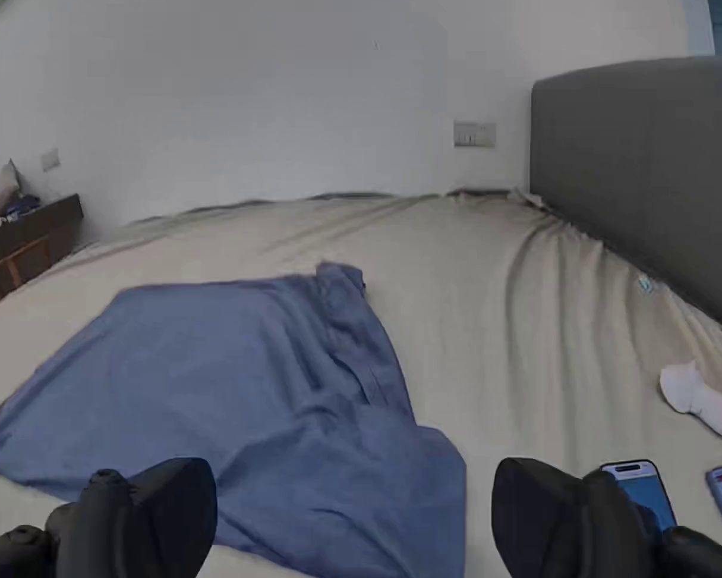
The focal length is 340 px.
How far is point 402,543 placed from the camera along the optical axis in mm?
204

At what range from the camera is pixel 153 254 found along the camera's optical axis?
91.2 cm

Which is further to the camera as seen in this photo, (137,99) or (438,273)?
(137,99)

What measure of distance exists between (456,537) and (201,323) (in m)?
0.48

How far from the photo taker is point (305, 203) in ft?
4.33

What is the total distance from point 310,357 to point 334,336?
0.148 feet

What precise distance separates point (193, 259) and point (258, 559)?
0.78 metres

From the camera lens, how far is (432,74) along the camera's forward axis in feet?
3.84

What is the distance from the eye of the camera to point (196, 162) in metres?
1.36

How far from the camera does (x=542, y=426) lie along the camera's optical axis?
0.964ft

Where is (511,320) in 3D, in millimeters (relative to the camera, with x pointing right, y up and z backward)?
(224, -44, -472)

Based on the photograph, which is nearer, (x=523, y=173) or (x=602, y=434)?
(x=602, y=434)

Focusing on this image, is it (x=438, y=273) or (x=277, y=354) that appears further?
(x=438, y=273)

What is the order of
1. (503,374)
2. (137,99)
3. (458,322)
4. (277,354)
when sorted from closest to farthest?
1. (503,374)
2. (277,354)
3. (458,322)
4. (137,99)

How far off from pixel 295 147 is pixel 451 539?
1414mm

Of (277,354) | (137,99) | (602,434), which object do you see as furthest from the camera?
(137,99)

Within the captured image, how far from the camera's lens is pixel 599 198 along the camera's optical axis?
796mm

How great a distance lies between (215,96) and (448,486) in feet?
5.12

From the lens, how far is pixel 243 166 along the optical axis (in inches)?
53.73

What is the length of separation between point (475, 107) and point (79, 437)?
5.045 ft

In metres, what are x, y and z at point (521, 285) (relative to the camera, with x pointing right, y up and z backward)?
(0.292, 0.011, -0.574)

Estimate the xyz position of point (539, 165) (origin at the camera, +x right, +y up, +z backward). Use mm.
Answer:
(709, 502, -1184)

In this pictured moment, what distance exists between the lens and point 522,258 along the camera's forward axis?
683 mm
